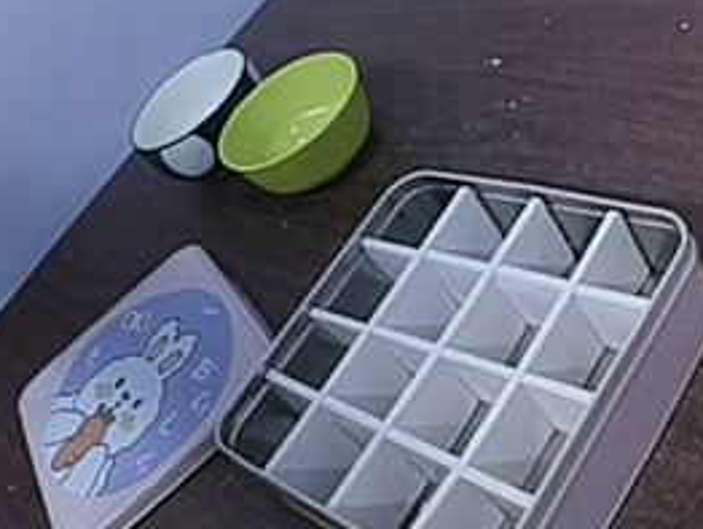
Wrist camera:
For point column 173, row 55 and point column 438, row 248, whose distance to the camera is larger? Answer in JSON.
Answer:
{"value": "point column 173, row 55"}
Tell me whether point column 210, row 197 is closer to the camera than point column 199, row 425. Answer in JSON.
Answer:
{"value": false}
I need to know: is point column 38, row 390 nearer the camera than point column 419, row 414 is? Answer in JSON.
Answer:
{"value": false}
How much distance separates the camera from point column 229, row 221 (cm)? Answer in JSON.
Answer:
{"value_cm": 66.7}
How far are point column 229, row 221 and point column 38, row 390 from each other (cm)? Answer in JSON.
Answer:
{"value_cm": 18.9}
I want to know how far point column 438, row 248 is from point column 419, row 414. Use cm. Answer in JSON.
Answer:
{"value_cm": 9.4}
